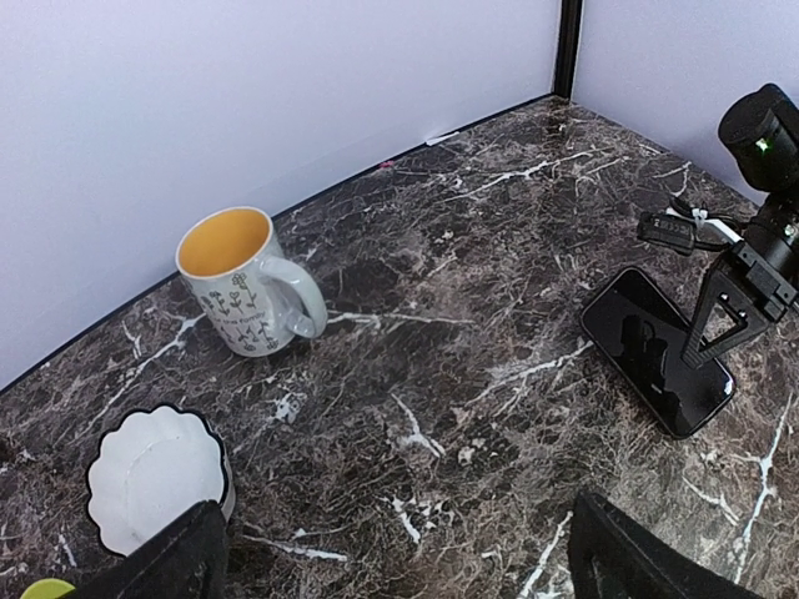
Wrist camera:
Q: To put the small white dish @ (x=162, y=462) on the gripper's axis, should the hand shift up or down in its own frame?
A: Down.
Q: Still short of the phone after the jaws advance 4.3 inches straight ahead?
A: Yes.
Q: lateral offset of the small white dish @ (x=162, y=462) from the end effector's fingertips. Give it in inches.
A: 7.9 inches left.
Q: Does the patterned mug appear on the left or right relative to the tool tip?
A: Left.
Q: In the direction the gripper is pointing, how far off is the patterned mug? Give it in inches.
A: Approximately 9.5 inches.
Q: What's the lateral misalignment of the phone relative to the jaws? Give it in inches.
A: 9.1 inches right.
